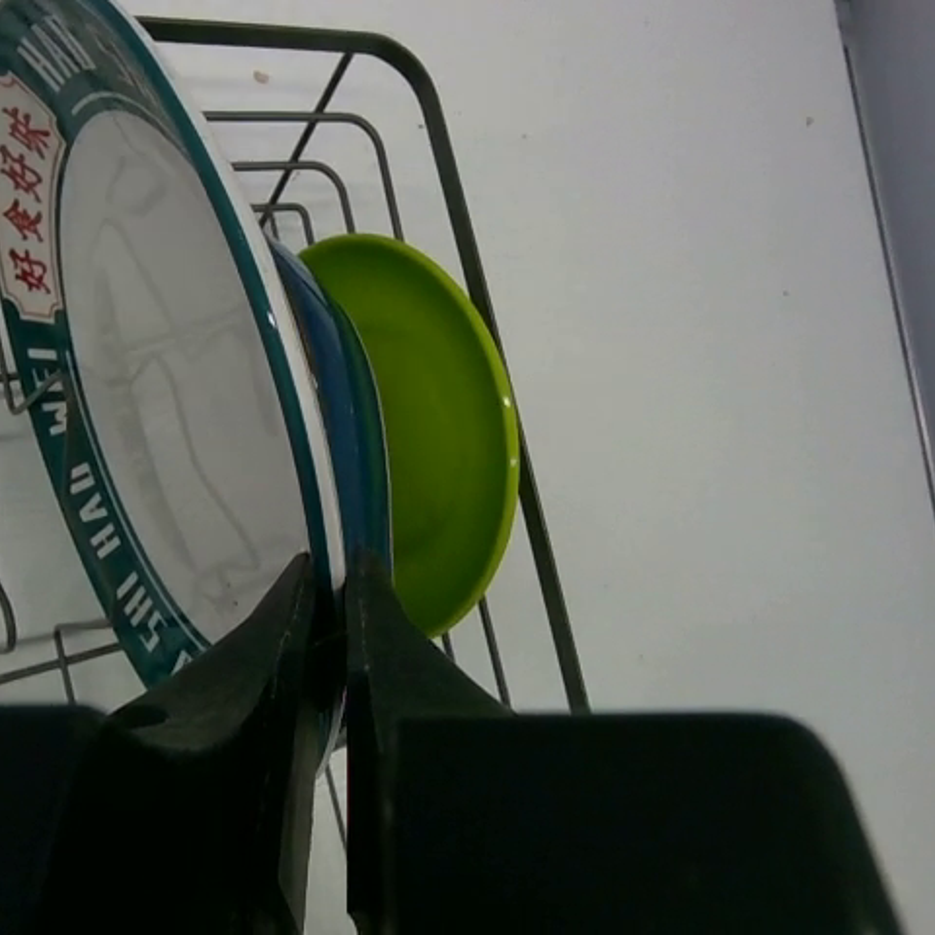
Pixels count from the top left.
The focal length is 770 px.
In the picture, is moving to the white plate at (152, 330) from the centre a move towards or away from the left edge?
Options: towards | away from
towards

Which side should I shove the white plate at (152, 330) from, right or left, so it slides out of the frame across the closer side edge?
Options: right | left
right

